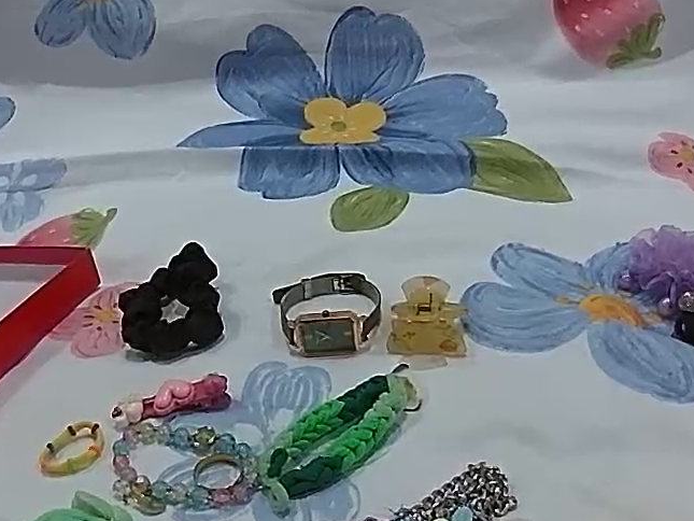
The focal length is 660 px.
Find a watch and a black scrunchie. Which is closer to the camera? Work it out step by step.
Watch: pixel (333, 331), depth ≈ 34.4 cm
Black scrunchie: pixel (183, 282), depth ≈ 38.7 cm
Depths: 34.4 < 38.7
Closer: watch
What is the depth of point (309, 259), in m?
0.414
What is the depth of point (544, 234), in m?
0.417
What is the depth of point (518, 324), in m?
0.332
